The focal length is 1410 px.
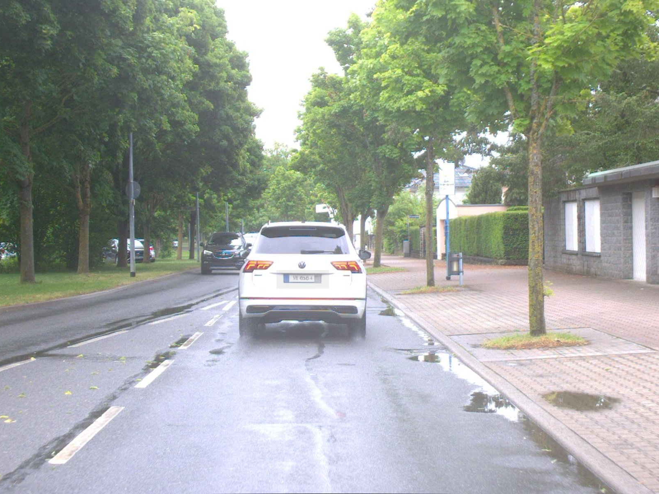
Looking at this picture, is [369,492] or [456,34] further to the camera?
[456,34]

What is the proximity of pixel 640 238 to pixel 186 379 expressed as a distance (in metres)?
21.1

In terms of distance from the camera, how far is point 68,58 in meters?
31.8

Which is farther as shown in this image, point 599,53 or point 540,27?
point 540,27

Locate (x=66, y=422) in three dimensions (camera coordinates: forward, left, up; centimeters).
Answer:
(1093, 204, -135)

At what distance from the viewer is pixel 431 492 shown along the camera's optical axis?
837cm

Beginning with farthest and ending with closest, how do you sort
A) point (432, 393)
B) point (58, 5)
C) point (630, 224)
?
1. point (630, 224)
2. point (58, 5)
3. point (432, 393)

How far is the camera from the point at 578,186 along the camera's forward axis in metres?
44.0

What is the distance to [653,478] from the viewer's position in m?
8.51

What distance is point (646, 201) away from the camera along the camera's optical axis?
33.1 m

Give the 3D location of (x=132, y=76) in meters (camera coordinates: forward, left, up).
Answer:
(36.44, 5.09, 4.38)

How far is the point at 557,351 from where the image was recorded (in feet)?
55.4

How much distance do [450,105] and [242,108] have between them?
24.6m

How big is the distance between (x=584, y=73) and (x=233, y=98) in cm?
4120

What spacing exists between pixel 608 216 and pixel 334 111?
116 feet

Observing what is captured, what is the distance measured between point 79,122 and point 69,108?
537 millimetres

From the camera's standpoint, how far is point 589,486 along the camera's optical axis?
8.39 metres

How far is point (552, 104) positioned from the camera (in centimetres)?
1857

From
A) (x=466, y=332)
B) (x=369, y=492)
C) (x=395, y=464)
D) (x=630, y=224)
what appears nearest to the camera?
(x=369, y=492)

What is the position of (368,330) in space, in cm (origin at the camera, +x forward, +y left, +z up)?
(1884, -53, -111)

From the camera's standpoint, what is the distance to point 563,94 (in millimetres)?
17796

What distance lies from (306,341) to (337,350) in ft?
5.25

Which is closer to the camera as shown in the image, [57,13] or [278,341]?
[278,341]
